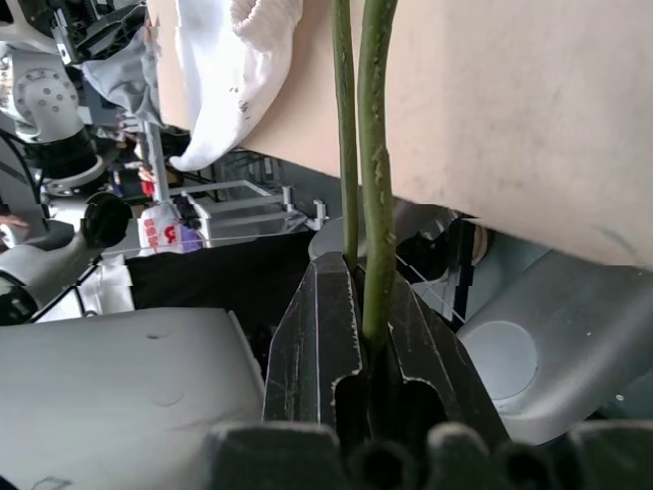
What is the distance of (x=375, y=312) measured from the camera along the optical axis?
0.063 metres

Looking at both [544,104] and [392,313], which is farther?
[544,104]

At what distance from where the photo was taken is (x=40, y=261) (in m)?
0.404

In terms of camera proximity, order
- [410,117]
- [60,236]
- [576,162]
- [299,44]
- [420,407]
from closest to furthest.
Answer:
[420,407]
[576,162]
[410,117]
[299,44]
[60,236]

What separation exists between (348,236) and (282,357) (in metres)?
0.039

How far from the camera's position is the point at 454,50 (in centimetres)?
12.2

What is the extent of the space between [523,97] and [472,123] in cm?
1.8

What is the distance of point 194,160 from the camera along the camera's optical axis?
1.166 ft

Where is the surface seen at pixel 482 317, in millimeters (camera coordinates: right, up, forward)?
(110, -50, 275)

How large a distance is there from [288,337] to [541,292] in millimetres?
243

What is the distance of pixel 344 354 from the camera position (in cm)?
5.9

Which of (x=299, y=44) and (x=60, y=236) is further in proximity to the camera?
(x=60, y=236)

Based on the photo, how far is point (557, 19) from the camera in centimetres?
9.5

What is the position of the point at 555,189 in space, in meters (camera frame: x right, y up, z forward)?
(0.061, 0.014, 0.104)

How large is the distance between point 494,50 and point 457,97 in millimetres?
17

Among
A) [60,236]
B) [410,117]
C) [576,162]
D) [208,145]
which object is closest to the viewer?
[576,162]

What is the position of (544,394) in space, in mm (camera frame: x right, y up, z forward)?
(126, -85, 227)

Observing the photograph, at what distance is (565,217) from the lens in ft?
0.340

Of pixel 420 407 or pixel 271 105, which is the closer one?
pixel 420 407

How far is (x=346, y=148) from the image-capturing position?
88mm

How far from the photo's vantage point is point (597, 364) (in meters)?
0.222

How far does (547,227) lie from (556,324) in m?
0.161

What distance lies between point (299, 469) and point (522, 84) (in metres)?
0.106
